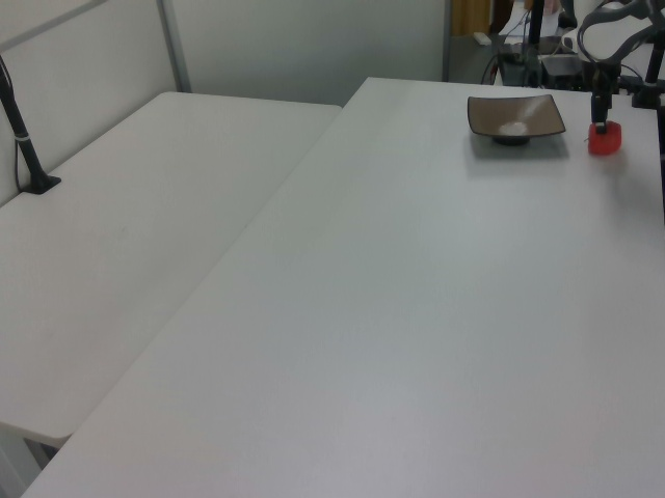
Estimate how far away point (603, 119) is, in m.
1.313
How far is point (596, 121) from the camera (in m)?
1.322
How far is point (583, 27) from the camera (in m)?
1.143
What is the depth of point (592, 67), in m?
1.281
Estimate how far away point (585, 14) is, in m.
1.205
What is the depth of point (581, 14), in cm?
121.3
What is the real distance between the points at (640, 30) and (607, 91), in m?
0.272
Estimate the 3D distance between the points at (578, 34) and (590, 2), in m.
0.080
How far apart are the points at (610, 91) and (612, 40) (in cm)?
24.2
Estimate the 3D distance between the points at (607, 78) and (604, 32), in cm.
20.8
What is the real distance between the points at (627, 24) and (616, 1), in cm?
7.7
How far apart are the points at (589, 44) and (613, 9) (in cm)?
6.5
